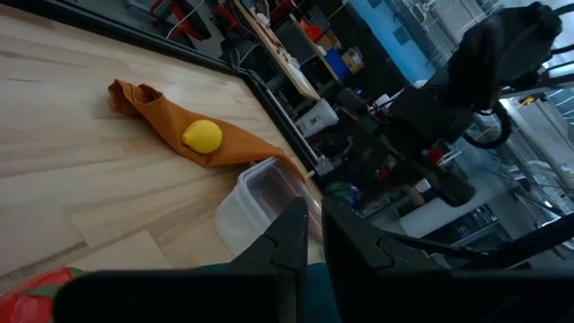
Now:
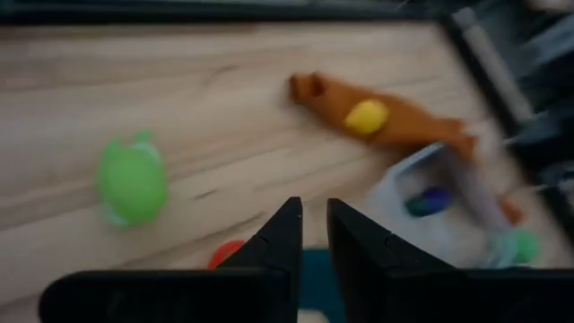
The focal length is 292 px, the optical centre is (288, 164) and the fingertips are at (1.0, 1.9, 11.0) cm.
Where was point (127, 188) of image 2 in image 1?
out of view
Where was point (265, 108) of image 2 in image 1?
[78, 113]
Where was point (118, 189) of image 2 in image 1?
out of view
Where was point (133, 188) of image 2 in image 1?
out of view
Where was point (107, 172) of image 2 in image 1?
out of view
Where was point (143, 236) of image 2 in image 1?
out of view
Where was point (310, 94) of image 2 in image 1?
[143, 101]
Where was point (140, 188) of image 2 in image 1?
out of view
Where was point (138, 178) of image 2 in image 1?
out of view
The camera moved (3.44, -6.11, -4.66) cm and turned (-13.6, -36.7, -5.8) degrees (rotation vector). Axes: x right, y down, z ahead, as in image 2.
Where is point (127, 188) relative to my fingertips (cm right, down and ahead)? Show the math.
In image 1: out of view, so can't triangulate
Depth by eye ≈ 22.2 cm
Right of the camera ≈ -12.4 cm
Down from the camera ≈ 1.9 cm
From the fingertips = (right, down, depth) - fingertips = (-12.4, 1.9, 22.2) - (1.0, 1.9, 11.0) = (-13.4, 0.0, 11.2) cm
Between the fingers? no
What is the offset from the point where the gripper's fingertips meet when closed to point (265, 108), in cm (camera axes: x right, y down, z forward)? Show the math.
In image 1: (78, 113)
Lens distortion: small
Corrected for the turn = (78, 113) rotated by (13.6, 36.7, 5.8) degrees = (296, 43)
Disparity in y = 43 - 108 = -65 px
Pixels from centre = 43 - 164 = -121 px
Depth = (focal length × move down - pixels from centre × move ahead) / disparity = (292 × (-6.11) - (-121) × (-4.66)) / (-65) = (-1784.12 - 563.86) / (-65) = -2347.98 / (-65) = 36.1 cm
Right of the camera ≈ -3.0 cm
Down from the camera ≈ -7.0 cm
From the fingertips = (right, down, depth) - fingertips = (-3.0, -7.0, 36.1) - (1.0, 1.9, 11.0) = (-4.0, -8.9, 25.1) cm
Between the fingers? no
